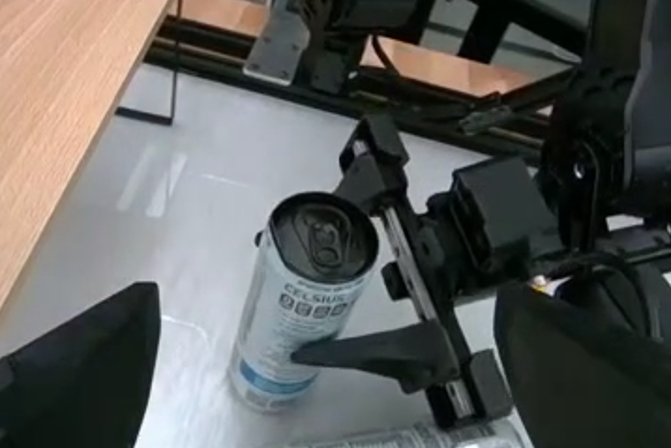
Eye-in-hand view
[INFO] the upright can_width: 5.4 cm
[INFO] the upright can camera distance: 29.6 cm
